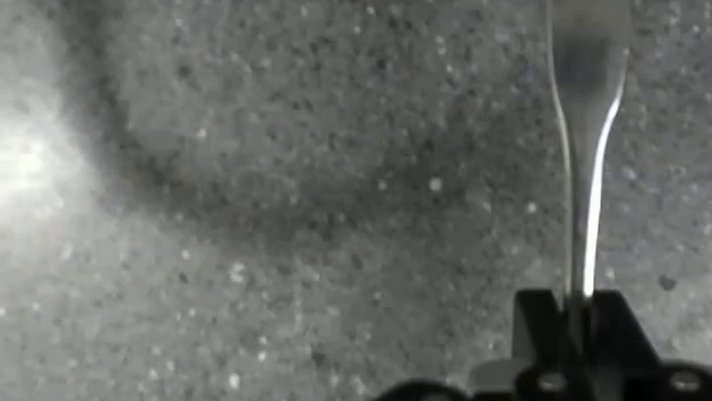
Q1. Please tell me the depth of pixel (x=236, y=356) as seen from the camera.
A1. 7.5 inches.

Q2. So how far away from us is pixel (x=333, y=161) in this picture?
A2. 6.9 inches.

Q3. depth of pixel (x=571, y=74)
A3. 5.7 inches.

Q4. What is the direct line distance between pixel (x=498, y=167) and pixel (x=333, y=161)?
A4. 1.4 inches.

